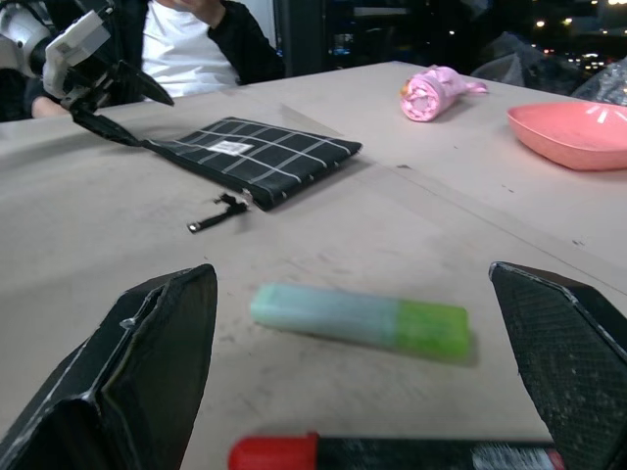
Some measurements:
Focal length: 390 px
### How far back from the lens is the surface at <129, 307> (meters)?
Approximately 0.069 meters.

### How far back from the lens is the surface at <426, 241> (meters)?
Approximately 0.271 meters.

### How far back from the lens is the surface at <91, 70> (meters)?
Approximately 0.418 meters.

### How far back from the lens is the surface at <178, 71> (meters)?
Approximately 0.895 meters.

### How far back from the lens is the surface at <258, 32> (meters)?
Approximately 0.911 meters.

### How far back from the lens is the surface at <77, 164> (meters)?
Approximately 0.420 meters.

